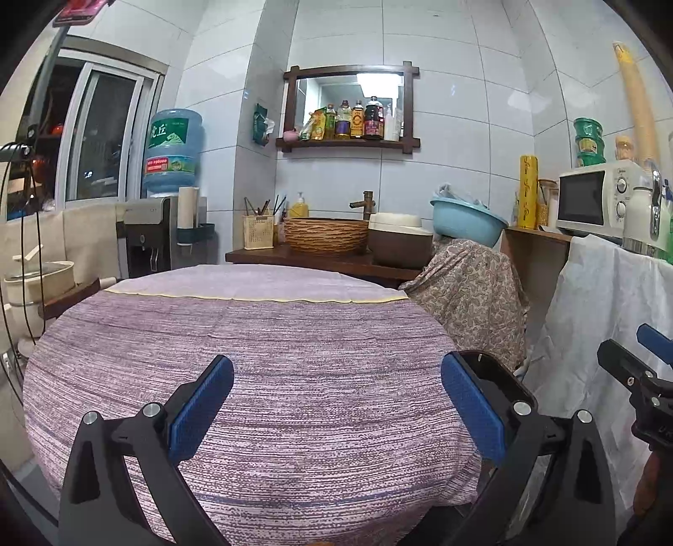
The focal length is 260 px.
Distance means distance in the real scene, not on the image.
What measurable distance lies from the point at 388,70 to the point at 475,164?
26.97 inches

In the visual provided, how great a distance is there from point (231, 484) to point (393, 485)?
0.120m

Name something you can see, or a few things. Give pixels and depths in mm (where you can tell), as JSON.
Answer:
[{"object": "purple striped tablecloth", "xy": [252, 357], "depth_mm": 309}, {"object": "water dispenser", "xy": [168, 167]}]

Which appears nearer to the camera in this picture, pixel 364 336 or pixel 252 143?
pixel 364 336

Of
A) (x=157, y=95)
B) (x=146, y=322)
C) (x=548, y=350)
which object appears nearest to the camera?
(x=146, y=322)

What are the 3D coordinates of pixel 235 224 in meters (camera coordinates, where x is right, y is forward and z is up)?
(-0.455, 1.070, 0.256)

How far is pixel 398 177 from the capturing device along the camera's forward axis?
3.983 feet

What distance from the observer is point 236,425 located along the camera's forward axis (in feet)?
0.644

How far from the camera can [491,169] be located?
108.0cm

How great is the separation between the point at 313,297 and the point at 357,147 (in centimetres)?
101.2

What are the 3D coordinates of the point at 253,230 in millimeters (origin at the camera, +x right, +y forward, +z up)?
(-380, 1099, 230)

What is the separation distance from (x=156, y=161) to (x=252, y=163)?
46.5 cm

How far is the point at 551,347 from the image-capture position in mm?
557

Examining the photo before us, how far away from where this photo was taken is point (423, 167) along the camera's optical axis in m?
1.171

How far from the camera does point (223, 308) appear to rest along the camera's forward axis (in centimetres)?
44.6

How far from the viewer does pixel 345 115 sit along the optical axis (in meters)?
1.120

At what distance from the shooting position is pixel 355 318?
18.01 inches

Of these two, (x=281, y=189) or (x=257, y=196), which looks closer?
(x=257, y=196)
